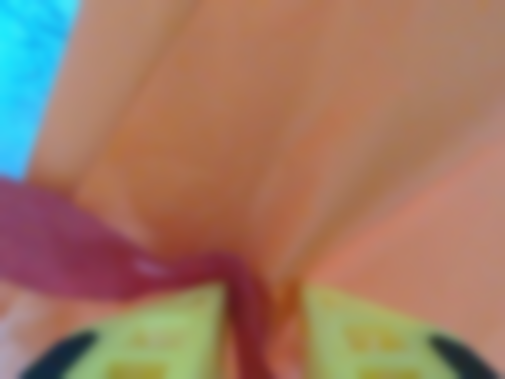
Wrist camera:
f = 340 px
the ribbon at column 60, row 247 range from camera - 9 centimeters
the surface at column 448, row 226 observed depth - 10 centimeters
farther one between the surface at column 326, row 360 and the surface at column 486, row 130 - the surface at column 486, row 130
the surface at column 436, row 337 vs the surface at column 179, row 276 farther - the surface at column 179, row 276
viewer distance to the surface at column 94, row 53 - 8 centimeters
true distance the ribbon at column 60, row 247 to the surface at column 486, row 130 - 12 centimeters
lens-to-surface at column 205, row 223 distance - 10 centimeters
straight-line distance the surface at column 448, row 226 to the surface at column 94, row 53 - 11 centimeters
